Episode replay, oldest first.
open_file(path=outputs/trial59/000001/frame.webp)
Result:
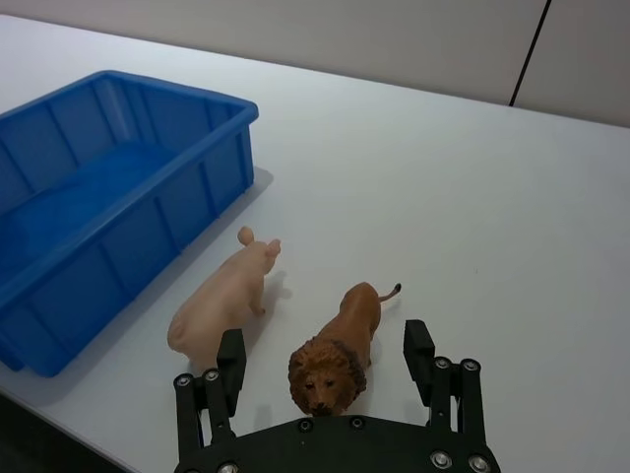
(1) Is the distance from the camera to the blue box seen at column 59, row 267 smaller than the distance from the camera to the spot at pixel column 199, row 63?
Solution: yep
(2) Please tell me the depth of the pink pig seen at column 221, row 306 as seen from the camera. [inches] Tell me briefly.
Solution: 8.2 inches.
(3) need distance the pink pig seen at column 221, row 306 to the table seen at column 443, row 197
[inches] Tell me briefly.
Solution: 8.8 inches
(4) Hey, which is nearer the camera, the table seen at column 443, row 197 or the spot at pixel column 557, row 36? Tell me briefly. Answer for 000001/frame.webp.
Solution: Should be the table seen at column 443, row 197.
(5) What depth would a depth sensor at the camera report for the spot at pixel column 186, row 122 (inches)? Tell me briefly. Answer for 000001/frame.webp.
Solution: The camera is 14.0 inches from the spot at pixel column 186, row 122.
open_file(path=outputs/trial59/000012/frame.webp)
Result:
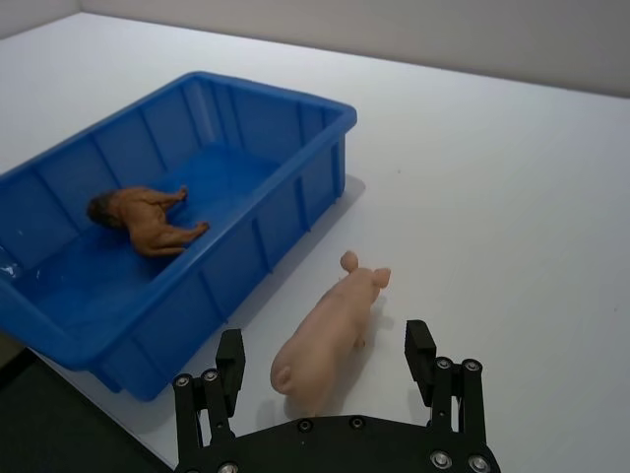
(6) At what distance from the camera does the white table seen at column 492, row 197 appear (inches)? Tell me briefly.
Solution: Maybe 12.4 inches.
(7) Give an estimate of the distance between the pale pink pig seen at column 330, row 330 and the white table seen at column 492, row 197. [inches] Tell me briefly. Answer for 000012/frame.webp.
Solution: Around 7.9 inches.
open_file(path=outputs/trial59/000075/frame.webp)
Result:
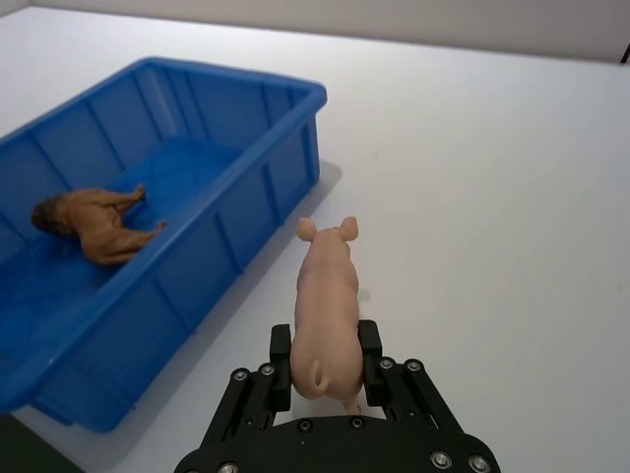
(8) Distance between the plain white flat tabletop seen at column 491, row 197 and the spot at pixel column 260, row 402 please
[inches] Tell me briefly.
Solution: It comes to 8.7 inches.
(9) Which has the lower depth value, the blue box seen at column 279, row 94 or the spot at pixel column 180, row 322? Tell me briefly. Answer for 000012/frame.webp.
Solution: The spot at pixel column 180, row 322 is closer.
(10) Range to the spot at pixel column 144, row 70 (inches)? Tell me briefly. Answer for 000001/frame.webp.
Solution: It's about 21.7 inches away.
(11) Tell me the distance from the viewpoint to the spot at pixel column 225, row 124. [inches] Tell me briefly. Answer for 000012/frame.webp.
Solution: The spot at pixel column 225, row 124 sits about 14.8 inches away.
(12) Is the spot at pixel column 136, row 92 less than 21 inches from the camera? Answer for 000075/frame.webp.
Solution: yep
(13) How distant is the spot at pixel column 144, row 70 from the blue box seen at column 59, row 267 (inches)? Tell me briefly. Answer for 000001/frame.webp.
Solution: The distance is about 17.8 inches.
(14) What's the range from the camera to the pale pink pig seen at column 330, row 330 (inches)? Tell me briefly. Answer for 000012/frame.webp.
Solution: The depth is 7.5 inches.
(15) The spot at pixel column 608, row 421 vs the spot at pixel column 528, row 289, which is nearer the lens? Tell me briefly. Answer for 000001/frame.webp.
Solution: Pretty sure it's the spot at pixel column 608, row 421.
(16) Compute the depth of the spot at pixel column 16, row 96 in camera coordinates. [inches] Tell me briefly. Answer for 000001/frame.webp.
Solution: Somewhere near 19.2 inches.
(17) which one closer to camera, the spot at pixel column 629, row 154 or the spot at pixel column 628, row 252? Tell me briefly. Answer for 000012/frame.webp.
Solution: The spot at pixel column 628, row 252 is in front.
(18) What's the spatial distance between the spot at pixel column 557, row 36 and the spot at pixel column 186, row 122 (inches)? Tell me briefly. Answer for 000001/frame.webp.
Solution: Close to 15.6 inches.
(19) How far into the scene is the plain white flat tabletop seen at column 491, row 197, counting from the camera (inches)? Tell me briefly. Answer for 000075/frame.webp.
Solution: The camera is 10.8 inches from the plain white flat tabletop seen at column 491, row 197.
